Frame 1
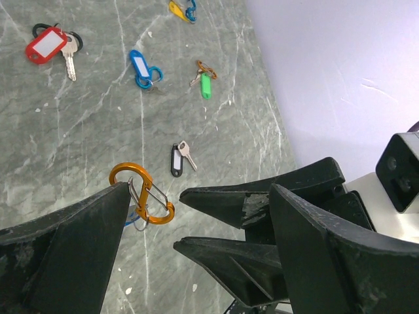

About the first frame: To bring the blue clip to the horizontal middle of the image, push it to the right.
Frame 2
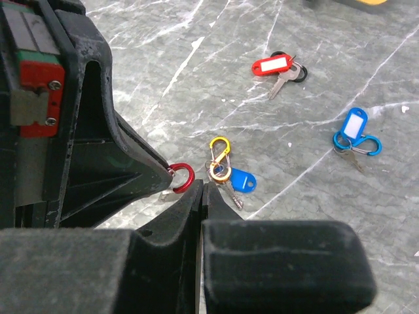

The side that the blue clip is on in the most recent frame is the right.
